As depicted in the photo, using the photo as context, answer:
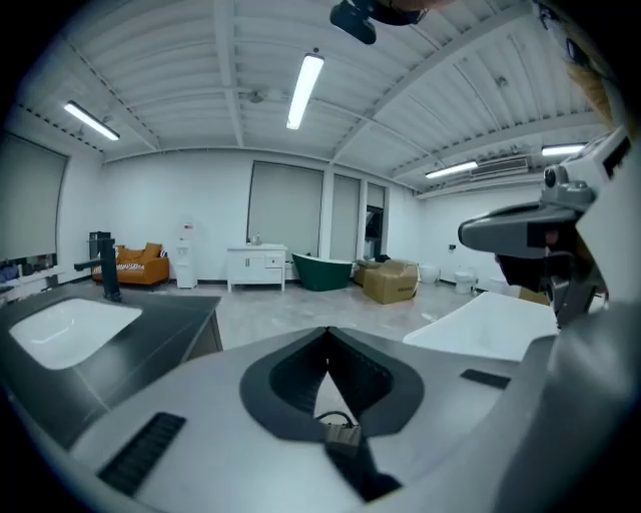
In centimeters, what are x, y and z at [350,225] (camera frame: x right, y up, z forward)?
(63.5, 71.1, 367.6)

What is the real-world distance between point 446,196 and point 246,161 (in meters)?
5.141

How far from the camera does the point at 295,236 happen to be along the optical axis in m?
3.257

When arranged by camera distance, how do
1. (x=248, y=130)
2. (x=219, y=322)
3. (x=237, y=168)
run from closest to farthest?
(x=219, y=322), (x=248, y=130), (x=237, y=168)

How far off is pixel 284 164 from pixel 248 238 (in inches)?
69.49

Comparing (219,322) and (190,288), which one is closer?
(219,322)

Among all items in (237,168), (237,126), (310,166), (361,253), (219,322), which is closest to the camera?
(219,322)

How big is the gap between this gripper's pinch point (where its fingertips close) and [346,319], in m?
1.852

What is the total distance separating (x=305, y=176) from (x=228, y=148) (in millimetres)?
1766

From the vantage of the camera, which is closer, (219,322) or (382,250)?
(219,322)

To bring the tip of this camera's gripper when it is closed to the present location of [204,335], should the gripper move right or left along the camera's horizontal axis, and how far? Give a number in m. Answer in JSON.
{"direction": "left", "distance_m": 0.312}

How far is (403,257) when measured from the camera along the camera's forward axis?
4.195 metres

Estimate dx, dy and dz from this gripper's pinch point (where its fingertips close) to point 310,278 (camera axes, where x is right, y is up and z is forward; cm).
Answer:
(-24.9, -37.1, 259.7)

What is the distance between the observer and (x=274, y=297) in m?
2.337

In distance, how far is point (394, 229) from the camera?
3.973 meters

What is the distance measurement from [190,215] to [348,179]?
3567mm

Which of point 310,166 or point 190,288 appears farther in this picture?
point 310,166

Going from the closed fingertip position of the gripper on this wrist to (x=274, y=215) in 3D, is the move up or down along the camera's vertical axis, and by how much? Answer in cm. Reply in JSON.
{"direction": "up", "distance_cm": 86.5}

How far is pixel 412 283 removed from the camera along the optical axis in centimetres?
239.5

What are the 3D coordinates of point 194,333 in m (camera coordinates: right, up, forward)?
(-0.261, -0.159, 0.230)

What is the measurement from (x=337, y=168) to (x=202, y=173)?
2.902 m

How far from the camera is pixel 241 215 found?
8.992ft

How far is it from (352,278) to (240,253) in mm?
2469

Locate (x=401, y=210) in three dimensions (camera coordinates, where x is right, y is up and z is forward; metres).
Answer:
(2.209, 1.261, 4.005)

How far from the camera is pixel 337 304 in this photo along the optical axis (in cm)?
223.3

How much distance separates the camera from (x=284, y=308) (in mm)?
1986

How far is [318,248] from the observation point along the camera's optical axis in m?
3.444
